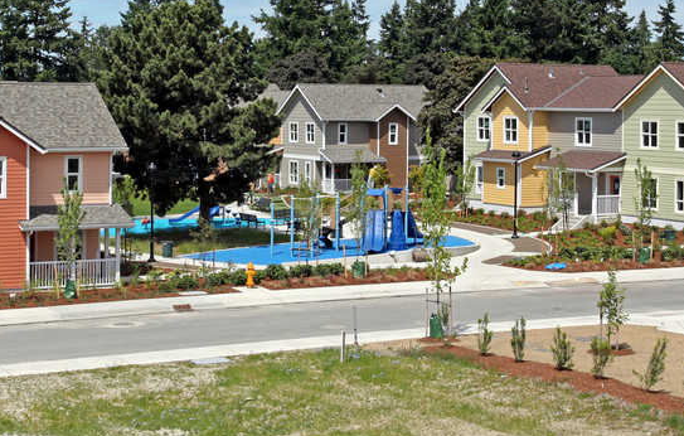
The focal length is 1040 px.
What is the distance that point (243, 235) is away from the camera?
52977 mm

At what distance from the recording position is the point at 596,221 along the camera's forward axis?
5594 cm

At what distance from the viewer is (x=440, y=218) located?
30.8 meters

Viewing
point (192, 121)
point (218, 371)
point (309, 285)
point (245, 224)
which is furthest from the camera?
point (245, 224)

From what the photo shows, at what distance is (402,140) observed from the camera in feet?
246

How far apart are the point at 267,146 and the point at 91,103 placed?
11.4 metres

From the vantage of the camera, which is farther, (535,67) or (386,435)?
(535,67)

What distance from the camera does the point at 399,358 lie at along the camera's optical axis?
2547 cm

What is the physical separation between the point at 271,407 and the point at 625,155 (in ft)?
138

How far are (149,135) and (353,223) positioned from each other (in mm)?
10440

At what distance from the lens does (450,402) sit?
21165mm

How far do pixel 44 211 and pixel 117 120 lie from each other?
10.7m

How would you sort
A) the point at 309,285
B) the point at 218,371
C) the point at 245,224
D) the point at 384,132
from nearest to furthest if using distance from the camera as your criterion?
the point at 218,371
the point at 309,285
the point at 245,224
the point at 384,132

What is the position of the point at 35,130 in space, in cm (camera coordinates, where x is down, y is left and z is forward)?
(-331, 1169, 3878)

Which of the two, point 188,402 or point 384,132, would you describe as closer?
point 188,402

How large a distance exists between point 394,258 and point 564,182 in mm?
12039

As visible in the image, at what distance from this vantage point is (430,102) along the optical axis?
2887 inches

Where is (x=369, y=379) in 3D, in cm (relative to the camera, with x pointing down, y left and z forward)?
(348, -57, 2309)

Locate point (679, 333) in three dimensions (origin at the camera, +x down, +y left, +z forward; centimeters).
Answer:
(304, -903, 2938)

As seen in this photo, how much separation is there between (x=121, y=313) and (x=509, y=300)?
12767mm

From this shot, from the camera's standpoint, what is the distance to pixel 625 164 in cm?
5811

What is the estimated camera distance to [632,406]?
67.9 ft

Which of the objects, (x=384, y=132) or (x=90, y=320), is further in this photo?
(x=384, y=132)
